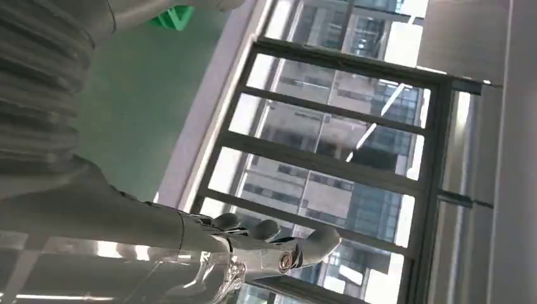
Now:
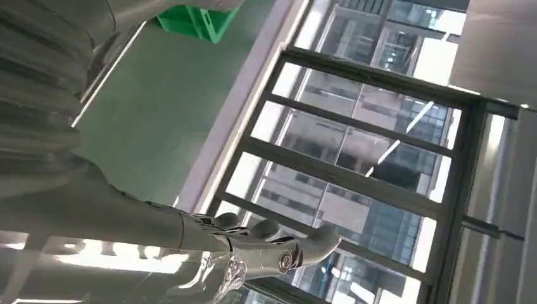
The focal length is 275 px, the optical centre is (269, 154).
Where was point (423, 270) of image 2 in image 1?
[405, 246]
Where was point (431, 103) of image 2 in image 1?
[402, 86]
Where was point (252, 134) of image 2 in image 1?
[230, 128]
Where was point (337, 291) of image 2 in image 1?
[327, 275]
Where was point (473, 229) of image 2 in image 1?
[448, 201]
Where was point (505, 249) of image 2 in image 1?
[477, 217]
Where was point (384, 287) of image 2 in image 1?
[371, 266]
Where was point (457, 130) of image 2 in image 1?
[428, 109]
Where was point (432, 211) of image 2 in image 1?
[410, 189]
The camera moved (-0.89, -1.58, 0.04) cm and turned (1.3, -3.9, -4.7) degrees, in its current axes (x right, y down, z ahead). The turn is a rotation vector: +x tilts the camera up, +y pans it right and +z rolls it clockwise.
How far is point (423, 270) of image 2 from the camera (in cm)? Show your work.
Match in image 1: (405, 246)
Lens distortion: small
Without the rotation = (405, 246) rotated by (-1.3, 3.9, 4.7) degrees = (422, 269)
Disparity in x = 422 − 423 = -1 px, too small to triangulate
Estimated depth ≈ 237.5 cm
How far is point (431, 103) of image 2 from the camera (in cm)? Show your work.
Match in image 1: (402, 86)
Lens distortion: small
Without the rotation = (402, 86) rotated by (-1.3, 3.9, 4.7) degrees = (430, 102)
Disparity in x = 430 − 431 = -1 px, too small to triangulate
Estimated depth ≈ 286.5 cm
